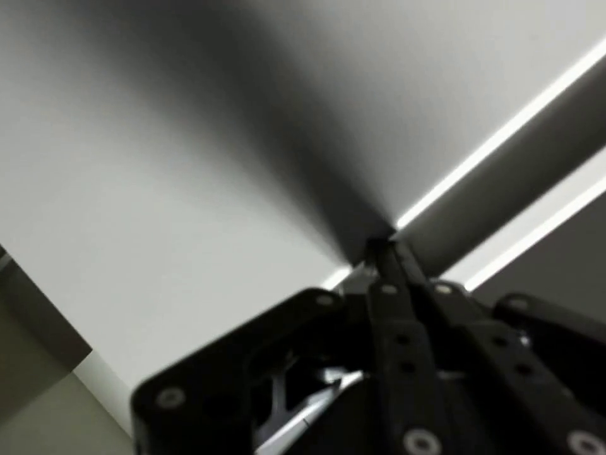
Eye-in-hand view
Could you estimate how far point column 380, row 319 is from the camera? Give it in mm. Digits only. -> 114
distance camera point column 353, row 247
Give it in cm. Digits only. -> 18.9
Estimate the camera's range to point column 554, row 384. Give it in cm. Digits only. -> 8.6
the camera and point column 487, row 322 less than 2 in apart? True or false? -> false
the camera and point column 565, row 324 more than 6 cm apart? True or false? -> true
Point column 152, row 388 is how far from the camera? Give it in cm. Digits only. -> 9.2
